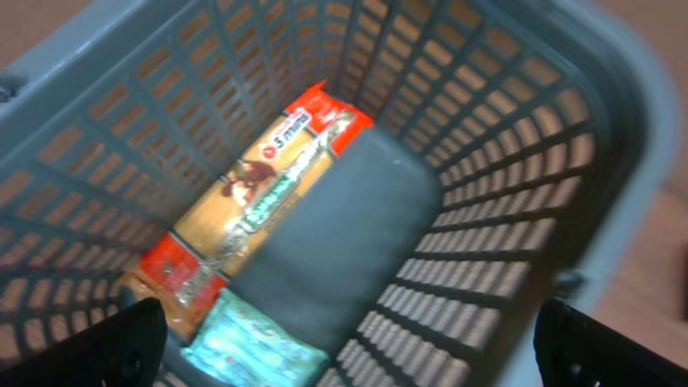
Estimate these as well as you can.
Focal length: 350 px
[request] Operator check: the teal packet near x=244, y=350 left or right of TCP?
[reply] left
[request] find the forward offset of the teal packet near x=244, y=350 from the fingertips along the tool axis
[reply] approximately 17.5 cm
